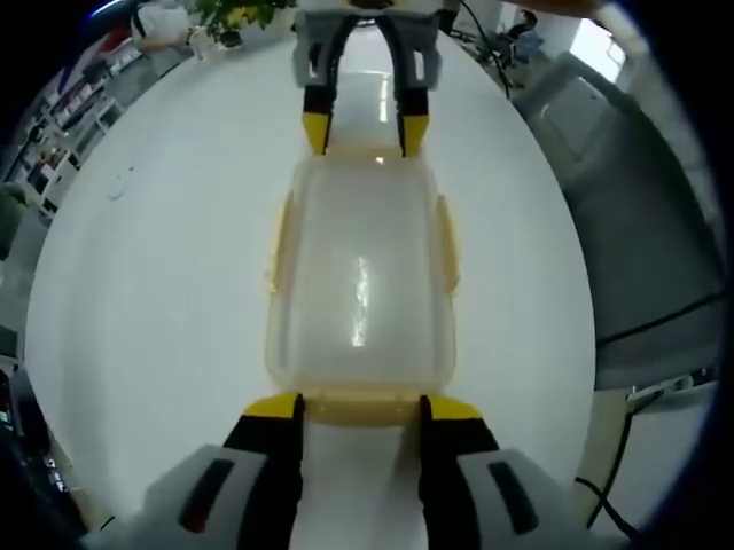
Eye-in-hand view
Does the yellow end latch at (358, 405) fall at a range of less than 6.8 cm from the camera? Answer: No
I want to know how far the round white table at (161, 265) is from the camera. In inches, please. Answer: 6.2
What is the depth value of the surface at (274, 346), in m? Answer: 0.139
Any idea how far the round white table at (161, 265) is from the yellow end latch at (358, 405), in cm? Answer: 19.7
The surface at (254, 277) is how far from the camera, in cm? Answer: 15.4
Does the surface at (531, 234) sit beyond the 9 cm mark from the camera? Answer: Yes
